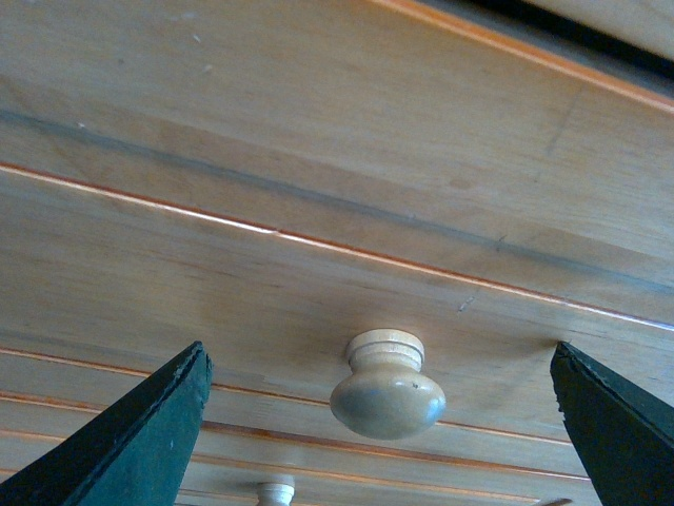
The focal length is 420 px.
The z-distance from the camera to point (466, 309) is 8.9 cm.
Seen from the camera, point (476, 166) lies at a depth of 6.2 cm.
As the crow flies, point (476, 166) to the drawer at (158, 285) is 6.6 cm.
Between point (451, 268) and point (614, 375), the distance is 4.1 cm.
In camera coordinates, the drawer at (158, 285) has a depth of 8.7 cm.
